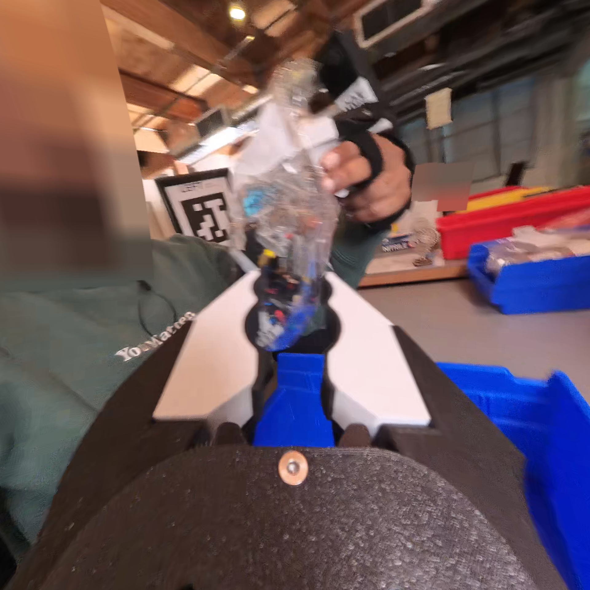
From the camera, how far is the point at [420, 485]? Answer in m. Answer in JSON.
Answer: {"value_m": 0.05}
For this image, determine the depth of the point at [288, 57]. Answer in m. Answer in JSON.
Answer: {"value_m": 3.71}
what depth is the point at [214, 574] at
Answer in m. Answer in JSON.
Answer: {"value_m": 0.04}
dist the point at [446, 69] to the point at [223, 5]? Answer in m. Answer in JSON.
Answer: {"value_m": 3.96}
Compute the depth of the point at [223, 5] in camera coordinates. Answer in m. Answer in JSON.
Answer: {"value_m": 2.76}
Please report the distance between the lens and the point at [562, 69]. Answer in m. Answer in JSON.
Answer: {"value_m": 4.90}
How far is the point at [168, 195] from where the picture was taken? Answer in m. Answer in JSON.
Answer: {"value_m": 0.71}
